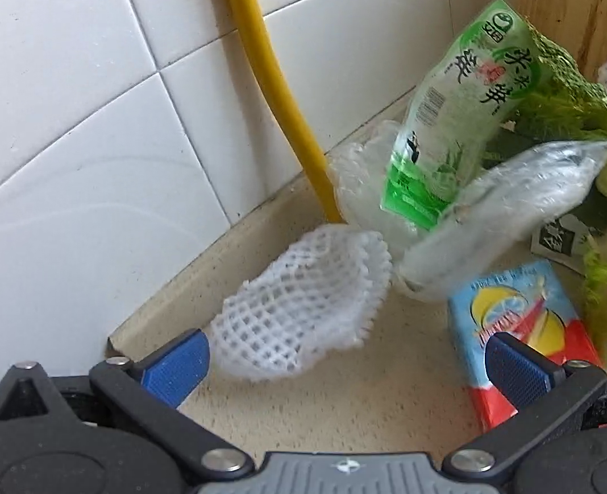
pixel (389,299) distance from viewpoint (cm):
25.1
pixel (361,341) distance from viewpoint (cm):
22.2
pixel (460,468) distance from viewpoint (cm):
5.5
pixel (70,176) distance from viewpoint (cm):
21.0
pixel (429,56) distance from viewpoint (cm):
37.6
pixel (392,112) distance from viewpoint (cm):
35.0
